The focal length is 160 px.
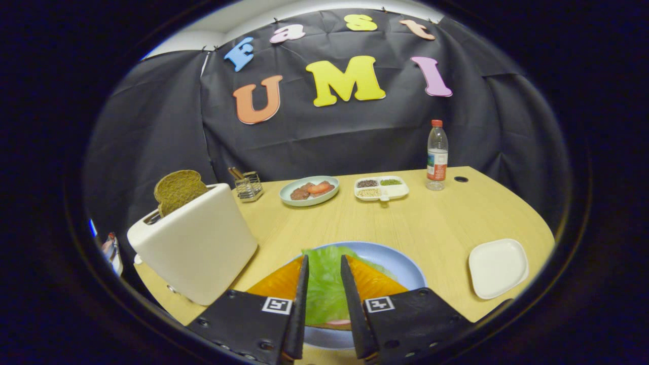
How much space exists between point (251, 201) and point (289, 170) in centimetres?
33.8

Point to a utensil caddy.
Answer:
[248,185]

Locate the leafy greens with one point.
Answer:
[324,284]

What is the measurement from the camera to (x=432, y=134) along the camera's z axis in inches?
15.09

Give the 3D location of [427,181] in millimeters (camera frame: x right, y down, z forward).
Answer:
(316, -14, 457)

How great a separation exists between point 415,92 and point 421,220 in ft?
2.331

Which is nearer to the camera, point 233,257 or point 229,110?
point 233,257

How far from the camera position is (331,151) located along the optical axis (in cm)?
78.5

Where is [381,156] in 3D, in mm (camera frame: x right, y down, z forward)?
(251, -159, 756)

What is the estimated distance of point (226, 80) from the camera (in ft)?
2.134

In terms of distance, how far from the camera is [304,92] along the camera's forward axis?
688 millimetres

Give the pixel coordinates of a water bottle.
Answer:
(437, 154)

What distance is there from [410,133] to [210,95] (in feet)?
4.042

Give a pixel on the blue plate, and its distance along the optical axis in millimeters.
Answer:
(400, 263), 193 millimeters

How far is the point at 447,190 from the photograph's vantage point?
41.4 cm

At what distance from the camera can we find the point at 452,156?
2.203 ft

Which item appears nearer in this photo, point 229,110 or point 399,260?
point 399,260

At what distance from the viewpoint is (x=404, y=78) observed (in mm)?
570

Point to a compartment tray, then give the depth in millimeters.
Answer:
(381,188), 490 millimeters

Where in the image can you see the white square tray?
[498, 268]

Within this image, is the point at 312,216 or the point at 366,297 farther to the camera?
the point at 312,216

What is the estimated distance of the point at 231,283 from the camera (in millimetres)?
199

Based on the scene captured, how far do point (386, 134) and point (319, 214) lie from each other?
55.3 centimetres
